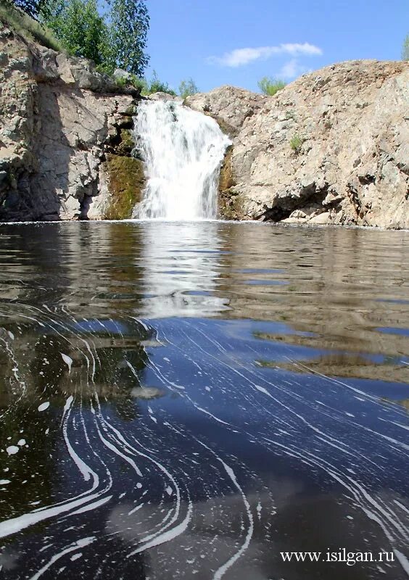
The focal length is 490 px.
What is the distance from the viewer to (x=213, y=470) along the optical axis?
1361mm

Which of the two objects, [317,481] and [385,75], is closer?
[317,481]

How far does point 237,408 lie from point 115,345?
0.96 meters

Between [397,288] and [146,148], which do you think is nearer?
[397,288]

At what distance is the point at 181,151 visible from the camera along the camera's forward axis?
878 inches

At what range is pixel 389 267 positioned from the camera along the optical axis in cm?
609

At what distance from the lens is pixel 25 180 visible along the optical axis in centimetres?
1825

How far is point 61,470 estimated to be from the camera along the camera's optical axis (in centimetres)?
132

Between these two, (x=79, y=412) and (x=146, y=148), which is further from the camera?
(x=146, y=148)

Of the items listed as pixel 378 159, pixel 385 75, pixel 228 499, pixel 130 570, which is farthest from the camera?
pixel 385 75

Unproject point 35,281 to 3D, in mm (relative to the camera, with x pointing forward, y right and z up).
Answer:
(4570, -1573, 78)

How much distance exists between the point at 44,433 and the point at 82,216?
66.5 ft

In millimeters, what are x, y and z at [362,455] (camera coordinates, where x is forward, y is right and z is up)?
(1449, 467, -490)

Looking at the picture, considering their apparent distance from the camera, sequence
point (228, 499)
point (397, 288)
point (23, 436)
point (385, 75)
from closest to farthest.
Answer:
point (228, 499)
point (23, 436)
point (397, 288)
point (385, 75)

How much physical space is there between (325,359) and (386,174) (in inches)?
655

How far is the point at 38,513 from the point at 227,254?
6368 mm

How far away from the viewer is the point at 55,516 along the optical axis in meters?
1.11

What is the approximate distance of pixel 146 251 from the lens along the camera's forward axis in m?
7.89

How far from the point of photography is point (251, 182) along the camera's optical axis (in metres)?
22.5

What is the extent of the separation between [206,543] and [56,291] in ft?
10.9

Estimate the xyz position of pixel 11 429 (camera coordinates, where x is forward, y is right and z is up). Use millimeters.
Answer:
(1554, -613, -443)

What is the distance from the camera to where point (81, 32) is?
1501 inches

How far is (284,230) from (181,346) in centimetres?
1240
